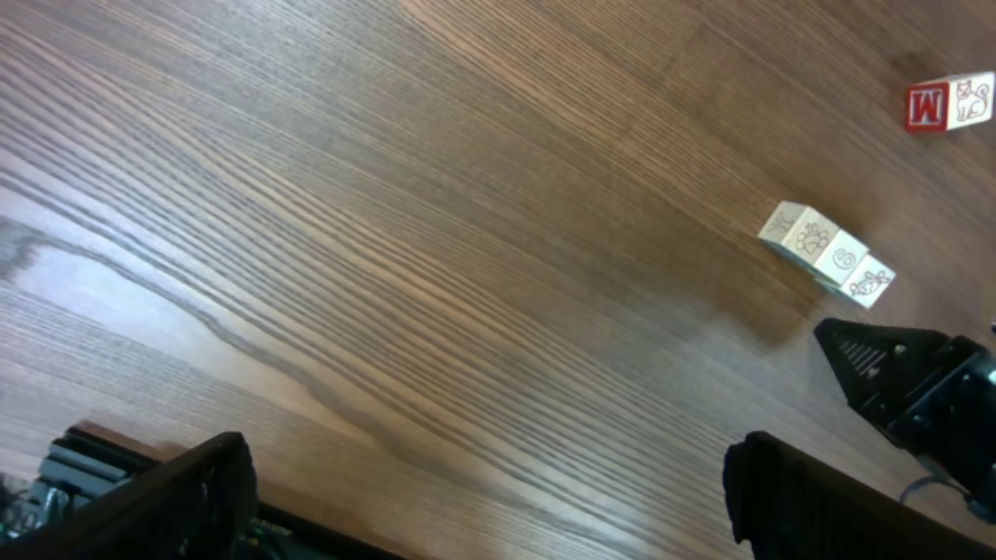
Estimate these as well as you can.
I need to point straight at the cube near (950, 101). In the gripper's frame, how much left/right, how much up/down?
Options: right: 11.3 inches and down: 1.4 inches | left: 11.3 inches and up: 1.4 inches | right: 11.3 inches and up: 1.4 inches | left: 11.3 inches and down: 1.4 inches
right: 11.3 inches and up: 1.4 inches
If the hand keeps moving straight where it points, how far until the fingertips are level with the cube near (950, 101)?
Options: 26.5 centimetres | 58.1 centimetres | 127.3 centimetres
26.5 centimetres
